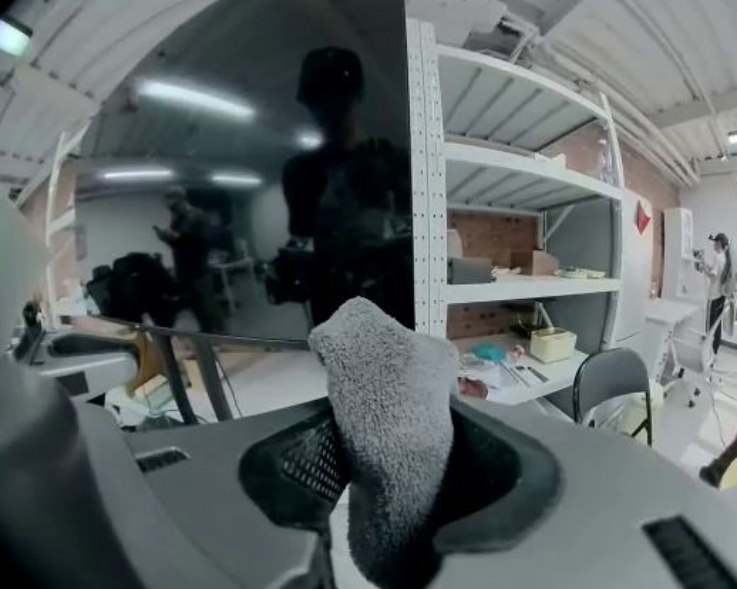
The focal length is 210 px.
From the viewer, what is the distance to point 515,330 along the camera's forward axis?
1321mm

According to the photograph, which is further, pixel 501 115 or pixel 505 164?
pixel 501 115

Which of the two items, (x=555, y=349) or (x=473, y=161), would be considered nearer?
(x=473, y=161)

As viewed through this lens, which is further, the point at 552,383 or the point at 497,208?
the point at 497,208

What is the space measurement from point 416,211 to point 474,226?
953 millimetres

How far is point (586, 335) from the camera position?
2.897 feet

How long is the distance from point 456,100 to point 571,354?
146.7cm

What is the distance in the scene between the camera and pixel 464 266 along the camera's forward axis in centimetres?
63.2

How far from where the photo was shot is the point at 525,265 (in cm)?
91.4

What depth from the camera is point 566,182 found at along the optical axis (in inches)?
22.44

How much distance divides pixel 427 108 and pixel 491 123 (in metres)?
0.77

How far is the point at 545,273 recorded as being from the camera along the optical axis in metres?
0.86

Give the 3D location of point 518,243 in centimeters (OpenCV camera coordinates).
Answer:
(109.3, -37.1, 133.4)

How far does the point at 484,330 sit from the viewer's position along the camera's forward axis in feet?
4.62

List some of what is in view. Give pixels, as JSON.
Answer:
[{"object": "cloth", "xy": [389, 434]}, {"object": "TV screen", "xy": [327, 179]}]

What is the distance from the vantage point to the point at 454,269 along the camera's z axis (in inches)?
24.92

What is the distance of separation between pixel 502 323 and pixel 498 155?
48.41 inches

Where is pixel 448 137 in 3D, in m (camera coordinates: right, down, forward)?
(0.485, -1.010, 1.128)
